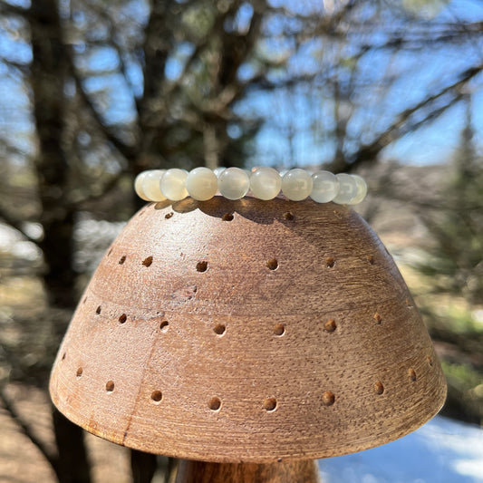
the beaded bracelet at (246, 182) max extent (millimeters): 68
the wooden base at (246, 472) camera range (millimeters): 188
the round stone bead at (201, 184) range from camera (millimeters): 179
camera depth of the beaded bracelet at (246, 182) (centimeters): 18
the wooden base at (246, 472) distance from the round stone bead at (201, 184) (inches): 3
